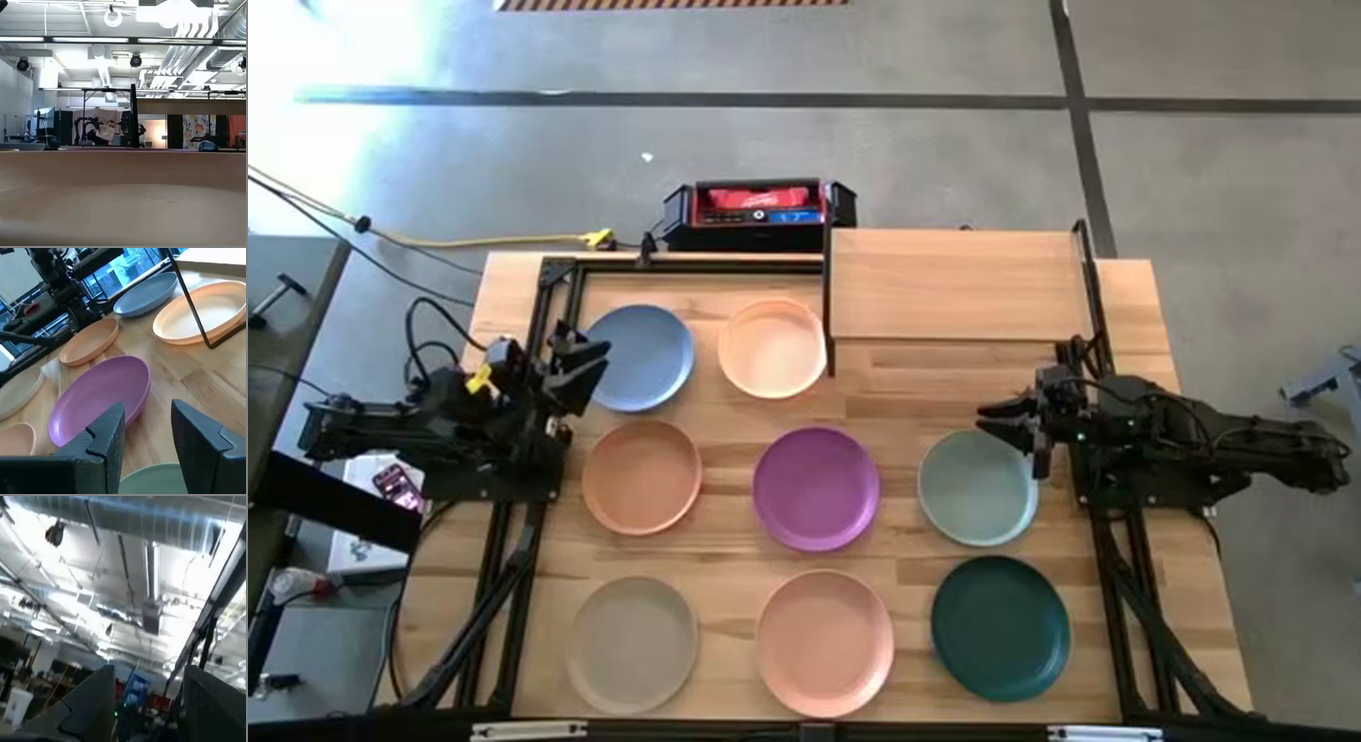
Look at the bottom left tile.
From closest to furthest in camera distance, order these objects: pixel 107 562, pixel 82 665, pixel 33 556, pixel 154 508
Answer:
pixel 154 508 < pixel 107 562 < pixel 33 556 < pixel 82 665

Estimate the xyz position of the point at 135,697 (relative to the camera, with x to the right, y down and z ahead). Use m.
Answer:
(0.147, 0.925, 3.373)

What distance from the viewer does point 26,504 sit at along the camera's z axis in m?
2.998

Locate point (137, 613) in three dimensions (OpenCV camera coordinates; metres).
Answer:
(0.269, -0.097, 5.467)

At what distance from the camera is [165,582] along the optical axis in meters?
4.100

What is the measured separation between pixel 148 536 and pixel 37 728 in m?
2.878

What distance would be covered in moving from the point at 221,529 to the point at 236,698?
8.704 ft

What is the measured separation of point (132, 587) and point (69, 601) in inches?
61.97

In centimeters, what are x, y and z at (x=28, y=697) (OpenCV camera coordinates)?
(-164.1, 135.2, 493.8)

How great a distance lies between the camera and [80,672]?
537.6 centimetres

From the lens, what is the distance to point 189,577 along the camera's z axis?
3791 mm

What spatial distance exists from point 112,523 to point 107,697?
2891mm

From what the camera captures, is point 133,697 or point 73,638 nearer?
point 133,697

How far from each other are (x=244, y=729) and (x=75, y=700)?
4.1 cm

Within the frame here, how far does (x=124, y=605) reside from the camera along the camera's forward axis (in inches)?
211.63

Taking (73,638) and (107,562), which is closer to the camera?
(107,562)

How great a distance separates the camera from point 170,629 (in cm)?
537.6

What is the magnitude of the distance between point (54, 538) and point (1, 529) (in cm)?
77.9

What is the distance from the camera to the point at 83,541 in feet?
12.267

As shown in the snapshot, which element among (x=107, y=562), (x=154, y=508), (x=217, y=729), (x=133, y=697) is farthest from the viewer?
(x=107, y=562)

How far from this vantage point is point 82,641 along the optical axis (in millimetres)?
5574

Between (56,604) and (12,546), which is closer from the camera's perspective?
(12,546)

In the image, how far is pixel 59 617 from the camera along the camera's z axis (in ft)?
18.506
